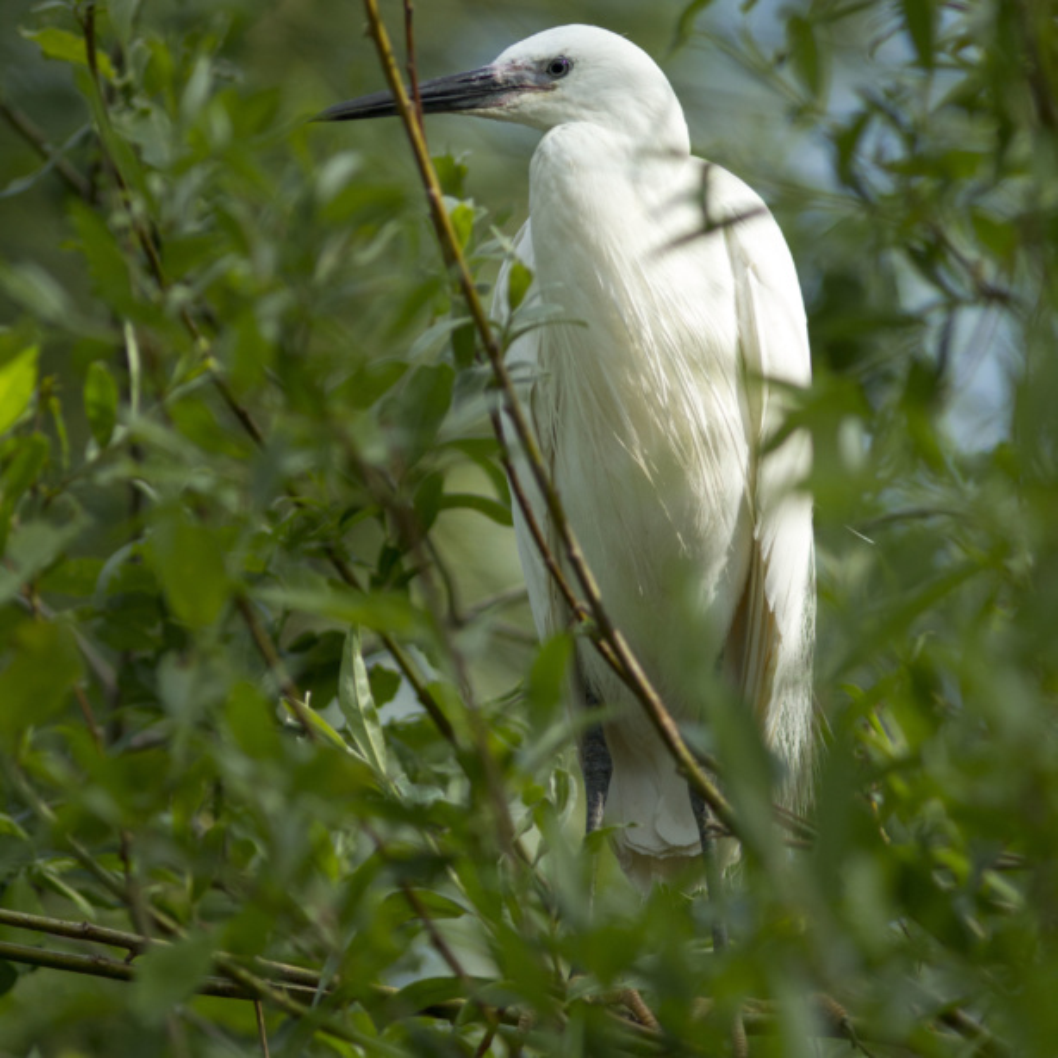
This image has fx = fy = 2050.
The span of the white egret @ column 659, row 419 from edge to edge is 114 millimetres.
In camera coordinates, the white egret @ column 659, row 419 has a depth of 862 millimetres.
